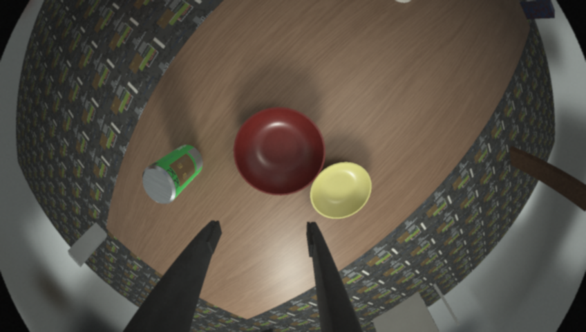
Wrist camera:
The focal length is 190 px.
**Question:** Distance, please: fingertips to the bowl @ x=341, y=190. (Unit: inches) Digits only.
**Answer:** 10.8

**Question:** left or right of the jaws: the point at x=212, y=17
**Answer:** left

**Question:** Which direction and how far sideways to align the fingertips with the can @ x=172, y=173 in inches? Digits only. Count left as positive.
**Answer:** +5.9

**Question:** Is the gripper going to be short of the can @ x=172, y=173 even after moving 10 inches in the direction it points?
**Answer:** no

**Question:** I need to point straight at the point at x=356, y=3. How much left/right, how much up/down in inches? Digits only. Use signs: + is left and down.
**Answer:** [-5.9, -11.4]

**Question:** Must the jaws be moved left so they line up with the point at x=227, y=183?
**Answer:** yes

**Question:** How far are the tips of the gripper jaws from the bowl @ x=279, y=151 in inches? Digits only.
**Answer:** 8.7

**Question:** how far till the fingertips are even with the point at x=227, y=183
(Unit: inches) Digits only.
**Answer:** 8.9

